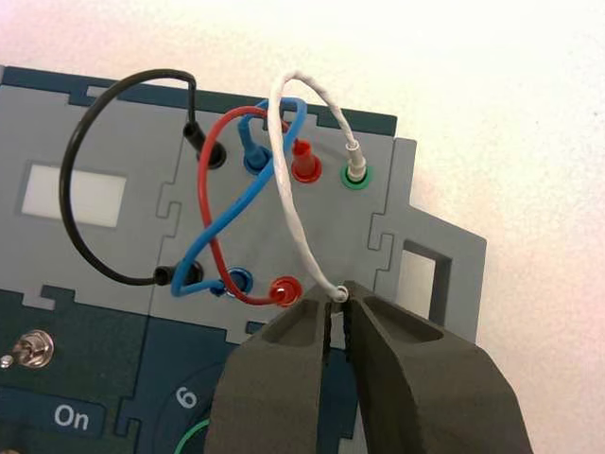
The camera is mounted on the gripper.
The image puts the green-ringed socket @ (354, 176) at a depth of 0.18 m.
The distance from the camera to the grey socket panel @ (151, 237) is 0.19 m.
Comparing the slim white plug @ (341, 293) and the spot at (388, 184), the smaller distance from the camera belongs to the slim white plug @ (341, 293).
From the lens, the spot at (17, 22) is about 0.30 m away.
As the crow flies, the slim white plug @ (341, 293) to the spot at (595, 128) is 0.24 m.
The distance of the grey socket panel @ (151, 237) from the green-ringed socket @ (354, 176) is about 0.10 m.
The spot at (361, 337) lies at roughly 0.11 m from the camera.
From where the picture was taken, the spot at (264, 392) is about 0.07 m away.
